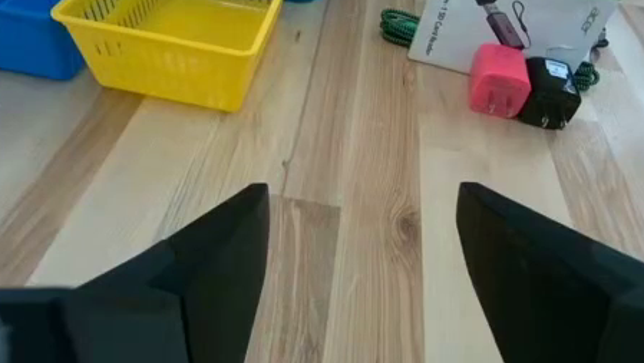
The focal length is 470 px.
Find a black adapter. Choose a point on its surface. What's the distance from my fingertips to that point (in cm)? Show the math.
Where the fingertips would meet: at (369, 204), depth: about 11.0 cm
Black adapter: at (554, 102), depth: about 29.7 cm
Ahead = object depth - fingertip depth = 29.7 - 11.0 = 18.7 cm
Right of the fingertips: about 13.7 cm
Down from the fingertips: about -3.2 cm
Distance = sqrt(ahead^2 + right^2 + down^2) = sqrt(18.7^2 + 13.7^2 + (-3.2)^2) = 23.4 cm
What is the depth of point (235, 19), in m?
0.365
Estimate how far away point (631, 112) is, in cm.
34.7
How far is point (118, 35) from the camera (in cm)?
24.1
